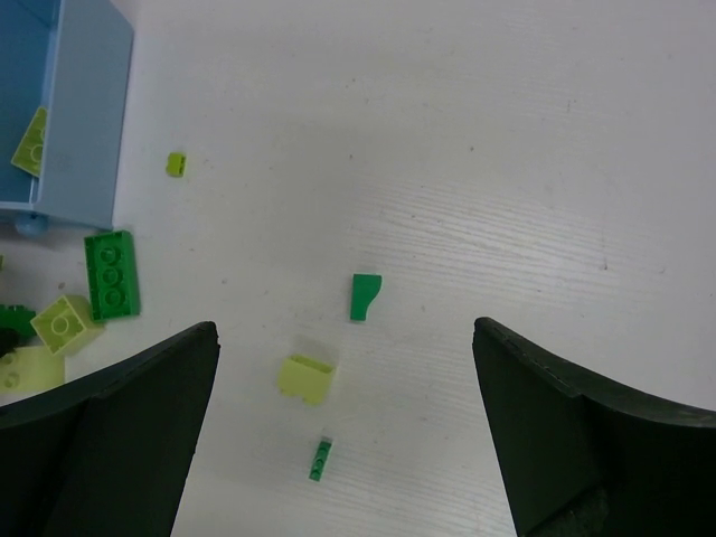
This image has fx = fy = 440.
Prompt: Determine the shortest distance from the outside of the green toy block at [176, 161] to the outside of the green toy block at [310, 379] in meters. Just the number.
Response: 0.160

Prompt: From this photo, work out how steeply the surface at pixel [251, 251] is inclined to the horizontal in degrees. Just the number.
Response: 0

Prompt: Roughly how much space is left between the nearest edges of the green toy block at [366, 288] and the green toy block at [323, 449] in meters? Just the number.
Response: 0.084

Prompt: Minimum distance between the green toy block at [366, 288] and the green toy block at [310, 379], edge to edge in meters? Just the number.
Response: 0.033

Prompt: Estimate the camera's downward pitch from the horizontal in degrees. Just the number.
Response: 82

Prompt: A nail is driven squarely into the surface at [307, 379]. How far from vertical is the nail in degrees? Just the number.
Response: 1

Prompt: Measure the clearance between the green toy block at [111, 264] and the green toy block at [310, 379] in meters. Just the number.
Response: 0.118

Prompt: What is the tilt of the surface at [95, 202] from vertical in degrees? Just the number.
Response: 1

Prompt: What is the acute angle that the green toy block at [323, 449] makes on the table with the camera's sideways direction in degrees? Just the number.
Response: 71

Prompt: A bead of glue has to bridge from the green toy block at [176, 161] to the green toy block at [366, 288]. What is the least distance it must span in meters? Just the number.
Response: 0.152

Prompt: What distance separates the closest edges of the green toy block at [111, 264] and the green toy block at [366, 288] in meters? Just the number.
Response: 0.154

